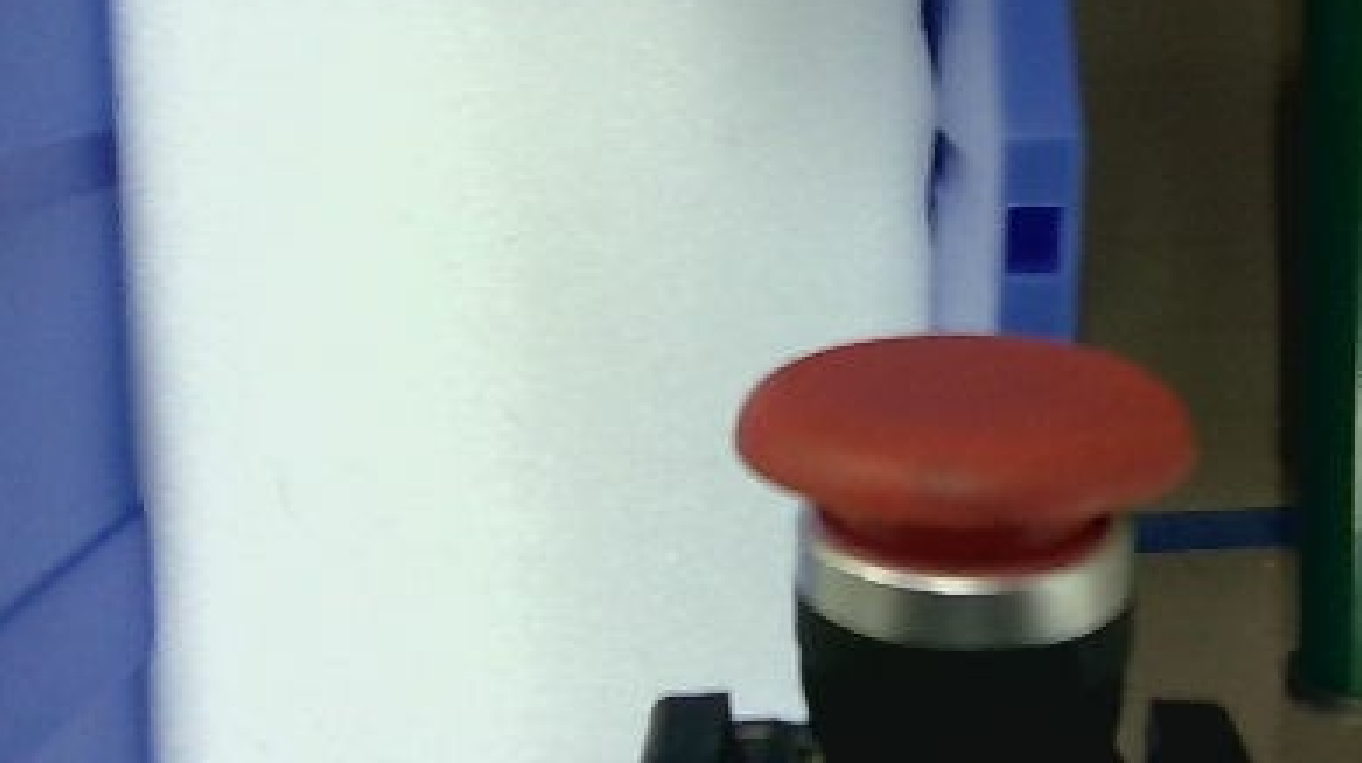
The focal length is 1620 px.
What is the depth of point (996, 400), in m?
0.141
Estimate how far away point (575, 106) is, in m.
0.340
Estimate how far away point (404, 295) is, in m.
0.346
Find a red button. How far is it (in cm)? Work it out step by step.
Pixel: (947, 449)
Edge pixels: (744, 453), (1195, 453)
Span in pixels = 1195 − 744 = 451 px
True span ≈ 3.9 cm
Depth = focal length × true span ÷ span in pixels = 1620 × 3.9 ÷ 451 = 14.0 cm
